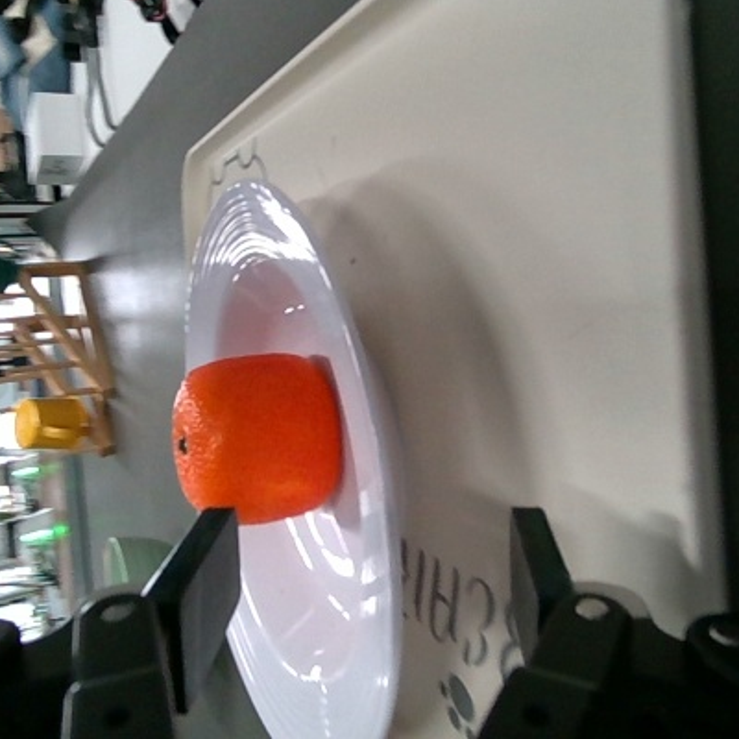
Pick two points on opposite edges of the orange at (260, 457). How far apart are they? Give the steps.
Real span ≈ 6.4 cm
Endpoints: (249, 355), (268, 522)
Span in the image = √((268 − 249)² + (522 − 355)²) = 168 px
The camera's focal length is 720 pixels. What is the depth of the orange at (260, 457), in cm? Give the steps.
Distance from the camera = focal length × real span / span in the image = 720 × 6.4 / 168 = 27.4 cm
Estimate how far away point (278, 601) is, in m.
0.307
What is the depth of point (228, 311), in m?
0.312
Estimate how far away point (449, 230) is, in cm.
20.6
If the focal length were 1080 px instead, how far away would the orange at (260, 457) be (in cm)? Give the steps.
Distance from the camera = focal length × real span / span in the image = 1080 × 6.4 / 168 = 41.1 cm
